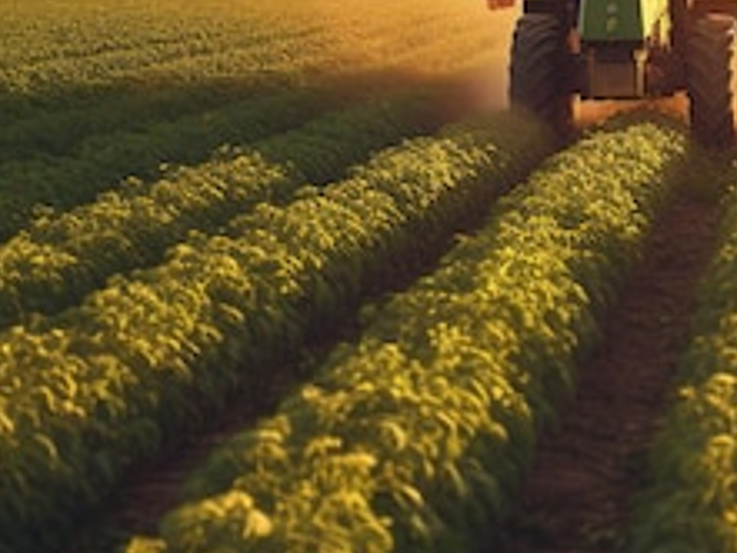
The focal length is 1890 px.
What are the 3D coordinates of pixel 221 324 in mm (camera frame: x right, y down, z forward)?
(-1109, 364, 14626)

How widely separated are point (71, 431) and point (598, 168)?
10.8 metres

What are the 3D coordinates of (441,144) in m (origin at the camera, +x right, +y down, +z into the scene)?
(0.94, -1.69, 24.25)

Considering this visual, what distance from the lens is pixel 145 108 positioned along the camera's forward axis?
34.2 meters

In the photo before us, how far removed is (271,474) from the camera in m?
9.71

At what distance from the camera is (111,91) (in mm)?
36789

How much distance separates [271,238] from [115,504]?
536 cm

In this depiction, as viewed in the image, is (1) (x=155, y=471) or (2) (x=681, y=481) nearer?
(2) (x=681, y=481)

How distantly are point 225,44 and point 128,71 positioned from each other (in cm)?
1021

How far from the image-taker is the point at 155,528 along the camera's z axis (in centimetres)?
1181

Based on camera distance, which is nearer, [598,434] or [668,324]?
[598,434]

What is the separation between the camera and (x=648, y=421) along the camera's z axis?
538 inches

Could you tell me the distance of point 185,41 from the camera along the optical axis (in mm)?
51970

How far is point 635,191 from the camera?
69.1 ft

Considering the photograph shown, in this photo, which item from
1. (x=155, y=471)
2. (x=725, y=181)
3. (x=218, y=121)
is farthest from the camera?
(x=218, y=121)

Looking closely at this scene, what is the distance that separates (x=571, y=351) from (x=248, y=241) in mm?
4044

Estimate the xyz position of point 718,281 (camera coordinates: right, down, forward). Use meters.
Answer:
(2.80, 0.04, 15.00)

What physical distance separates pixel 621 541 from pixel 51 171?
14.3 m

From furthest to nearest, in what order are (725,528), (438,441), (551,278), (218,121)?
(218,121)
(551,278)
(438,441)
(725,528)

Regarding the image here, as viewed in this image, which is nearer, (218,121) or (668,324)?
(668,324)

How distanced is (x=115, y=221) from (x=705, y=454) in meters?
10.4

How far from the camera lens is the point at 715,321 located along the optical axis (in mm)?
13994

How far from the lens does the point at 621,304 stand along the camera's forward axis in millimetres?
17590
